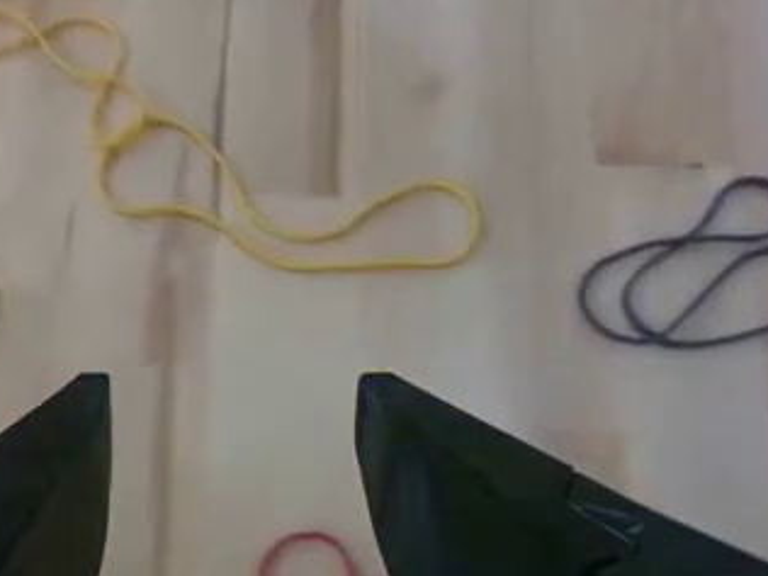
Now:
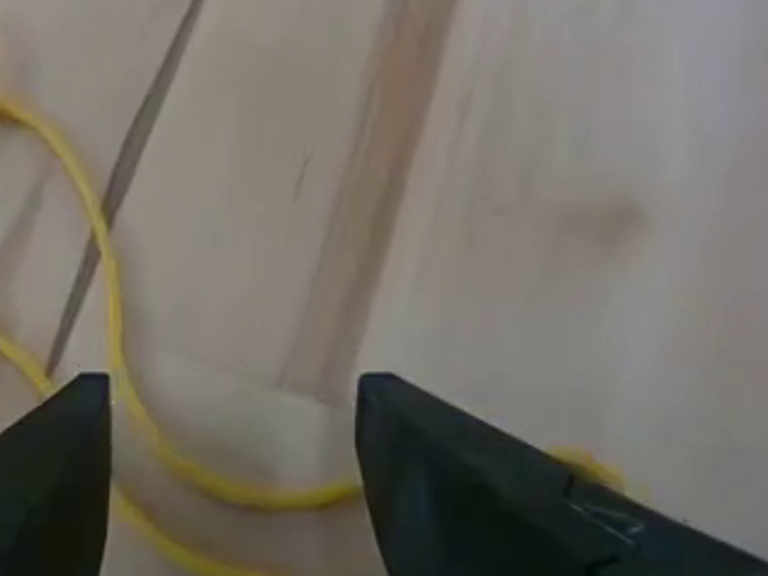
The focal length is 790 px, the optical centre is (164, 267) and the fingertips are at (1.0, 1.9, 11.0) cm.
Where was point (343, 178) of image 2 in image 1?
[313, 102]
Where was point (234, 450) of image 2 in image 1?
[302, 222]
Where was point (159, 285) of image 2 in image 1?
[250, 168]
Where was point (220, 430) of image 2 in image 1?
[293, 216]
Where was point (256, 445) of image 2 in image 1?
[310, 218]
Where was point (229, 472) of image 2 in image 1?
[302, 231]
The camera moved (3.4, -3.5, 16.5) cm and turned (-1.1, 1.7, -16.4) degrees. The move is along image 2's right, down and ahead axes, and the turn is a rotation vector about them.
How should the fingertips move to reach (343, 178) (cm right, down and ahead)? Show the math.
Same point in image 1: (313, 102)
Lens distortion: small
Corrected for the turn = (313, 102) rotated by (1.1, -1.7, 16.4) degrees = (332, 133)
Disparity in y = 133 - 178 = -45 px
Pixels from centre = 133 - 267 = -134 px
Depth = (focal length · move down - pixels from centre · move ahead) / disparity = (790 · (-3.5) - (-134) · 16.5) / (-45) = (-2765 - (-2211)) / (-45) = -554 / (-45) = 12.3 cm
Right of the camera = (x - centre x) · depth / focal length = (343 - 164) · 12.3 / 790 = 2.8 cm
Down from the camera = (y - centre y) · depth / focal length = (178 - 267) · 12.3 / 790 = -1.4 cm
From the fingertips = (right, down, depth) - fingertips = (2.8, -1.4, 12.3) - (1.0, 1.9, 11.0) = (1.8, -3.3, 1.3) cm
Between the fingers? no
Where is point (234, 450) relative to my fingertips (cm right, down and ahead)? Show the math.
Same point in image 1: (302, 222)
Lens distortion: small
Corrected for the turn = (302, 222) rotated by (1.1, -1.7, 16.4) degrees = (288, 245)
Disparity in y = 245 - 450 = -205 px
Pixels from centre = 245 - 267 = -22 px
Depth = (focal length · move down - pixels from centre · move ahead) / disparity = (790 · (-3.5) - (-22) · 16.5) / (-205) = (-2765 - (-363)) / (-205) = -2402 / (-205) = 11.7 cm
Right of the camera = (x - centre x) · depth / focal length = (234 - 164) · 11.7 / 790 = 1.0 cm
Down from the camera = (y - centre y) · depth / focal length = (450 - 267) · 11.7 / 790 = 2.7 cm
From the fingertips = (right, down, depth) - fingertips = (1.0, 2.7, 11.7) - (1.0, 1.9, 11.0) = (0.0, 0.8, 0.7) cm
Between the fingers? maybe
